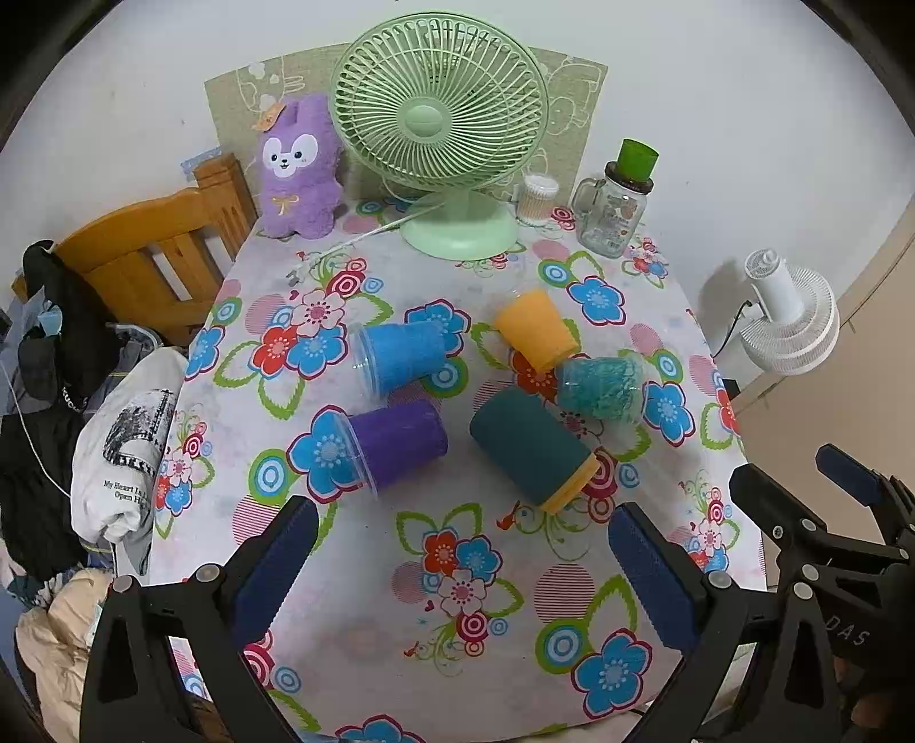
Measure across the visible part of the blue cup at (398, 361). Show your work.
Actual size ≈ 5.9 cm
Edge pixels: (396, 324), (400, 386)
Apparent size = √((400 − 396)² + (386 − 324)²) = 62 px
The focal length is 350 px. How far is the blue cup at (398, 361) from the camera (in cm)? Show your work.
Depth = focal length × actual size / apparent size = 350 × 5.9 / 62 = 33.3 cm
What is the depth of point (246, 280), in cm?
41.9
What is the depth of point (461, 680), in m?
0.231
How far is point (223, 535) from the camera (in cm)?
27.0
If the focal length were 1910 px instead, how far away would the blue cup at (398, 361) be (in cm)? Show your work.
Depth = focal length × actual size / apparent size = 1910 × 5.9 / 62 = 181.8 cm
